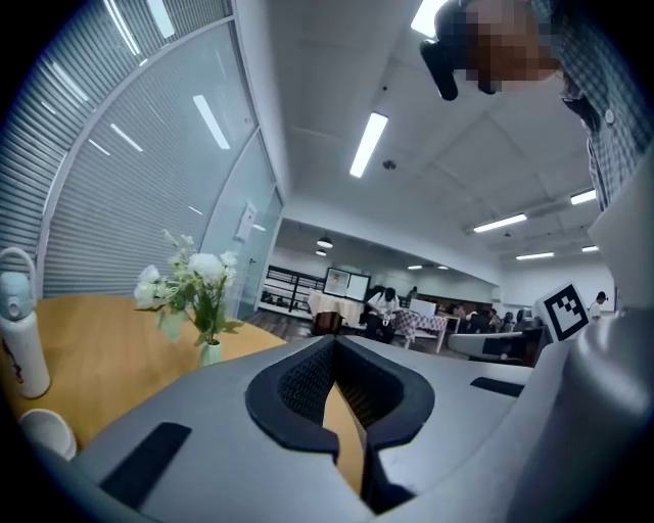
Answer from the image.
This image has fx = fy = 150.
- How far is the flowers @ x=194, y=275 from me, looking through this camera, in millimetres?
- approx. 196 mm
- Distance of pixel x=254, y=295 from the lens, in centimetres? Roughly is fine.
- approx. 263 cm
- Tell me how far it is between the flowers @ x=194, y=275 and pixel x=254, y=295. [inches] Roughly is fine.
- approx. 110 in
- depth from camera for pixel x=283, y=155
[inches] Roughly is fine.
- approx. 85 in
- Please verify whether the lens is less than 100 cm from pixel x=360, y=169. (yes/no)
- no
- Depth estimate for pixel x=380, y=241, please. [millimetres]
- approx. 3441 mm
